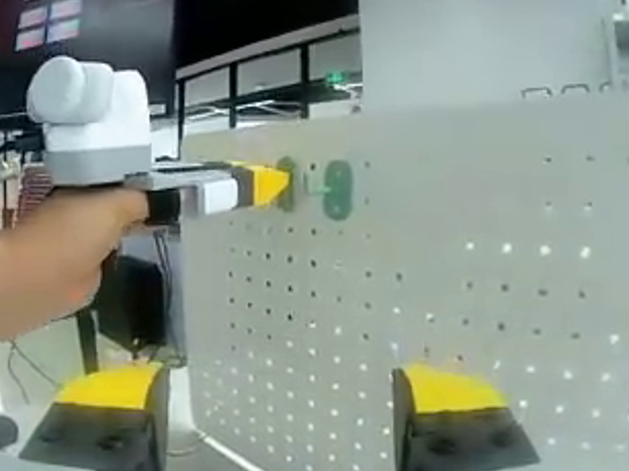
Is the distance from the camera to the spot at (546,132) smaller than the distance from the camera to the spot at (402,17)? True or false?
True.

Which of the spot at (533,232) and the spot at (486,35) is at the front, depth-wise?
The spot at (533,232).

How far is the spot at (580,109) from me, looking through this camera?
0.209 metres.

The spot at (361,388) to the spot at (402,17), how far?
2.940 metres.

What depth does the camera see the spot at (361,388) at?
0.332 metres.

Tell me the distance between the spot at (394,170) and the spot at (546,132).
0.108 metres.

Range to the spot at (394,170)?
0.294 metres.

